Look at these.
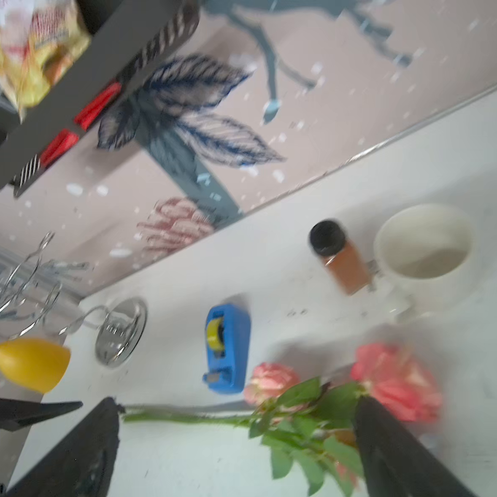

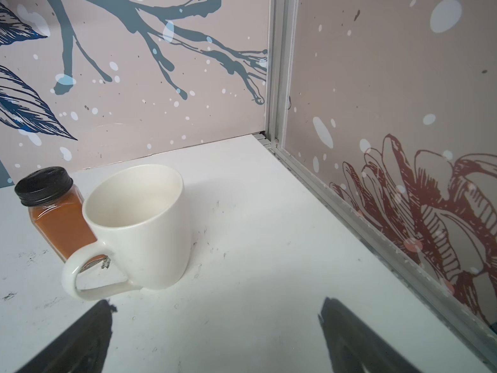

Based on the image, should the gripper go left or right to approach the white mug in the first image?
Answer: right
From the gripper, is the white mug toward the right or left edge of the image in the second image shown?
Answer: left
